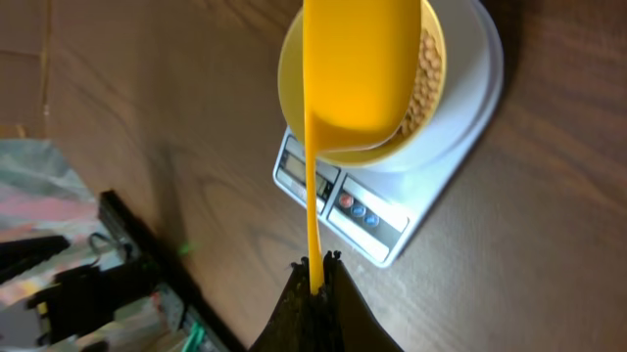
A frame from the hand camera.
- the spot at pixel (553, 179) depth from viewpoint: 21.5 cm
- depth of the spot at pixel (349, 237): 29.7 cm
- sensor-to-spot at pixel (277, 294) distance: 38.4 cm
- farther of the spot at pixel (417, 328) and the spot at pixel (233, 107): the spot at pixel (233, 107)
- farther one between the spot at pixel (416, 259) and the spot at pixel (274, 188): the spot at pixel (274, 188)
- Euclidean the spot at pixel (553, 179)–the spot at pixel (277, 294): 30.2 cm
